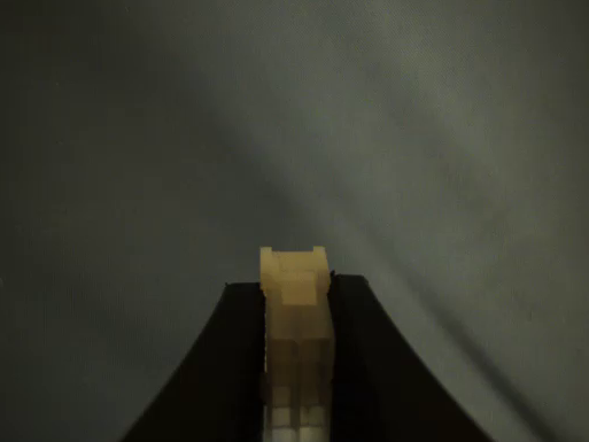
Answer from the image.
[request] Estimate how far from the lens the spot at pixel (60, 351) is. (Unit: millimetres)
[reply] Around 244 millimetres.
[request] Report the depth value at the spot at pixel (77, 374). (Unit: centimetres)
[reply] 24.7 centimetres, roughly.
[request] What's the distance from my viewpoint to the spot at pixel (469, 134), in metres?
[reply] It's about 0.224 metres away.
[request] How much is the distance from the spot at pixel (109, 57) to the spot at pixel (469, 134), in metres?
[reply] I'd say 0.115 metres.
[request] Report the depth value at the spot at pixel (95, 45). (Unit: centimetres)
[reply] Maybe 21.0 centimetres.
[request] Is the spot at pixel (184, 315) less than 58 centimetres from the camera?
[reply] Yes.
